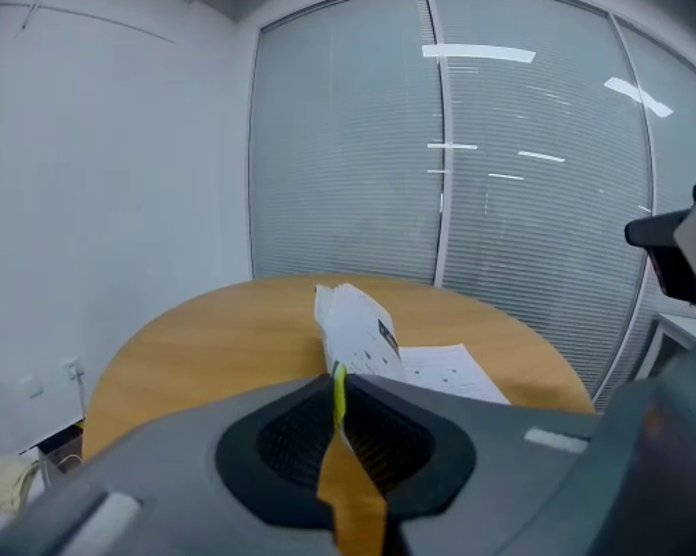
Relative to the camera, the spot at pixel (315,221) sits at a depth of 105 centimeters.
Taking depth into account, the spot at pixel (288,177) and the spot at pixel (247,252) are 58 centimeters apart.
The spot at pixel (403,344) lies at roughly 40 centimeters from the camera.
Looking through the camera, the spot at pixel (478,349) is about 38 centimeters away.
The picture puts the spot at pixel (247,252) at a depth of 129 centimeters.
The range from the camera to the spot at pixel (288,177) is 105 centimeters.
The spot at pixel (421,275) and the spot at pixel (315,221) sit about 59 centimeters from each other.
